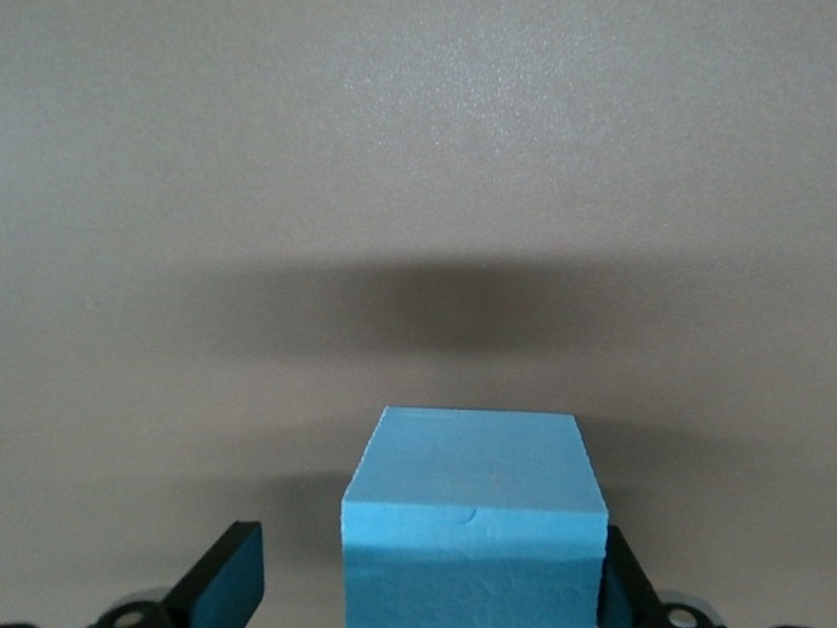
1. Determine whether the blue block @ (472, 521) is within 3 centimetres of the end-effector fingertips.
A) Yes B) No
B
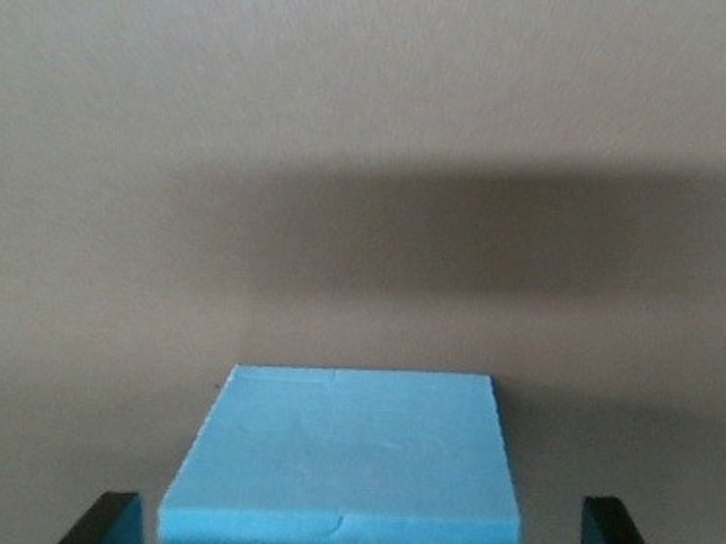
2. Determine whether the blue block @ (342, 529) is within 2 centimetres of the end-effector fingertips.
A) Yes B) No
B
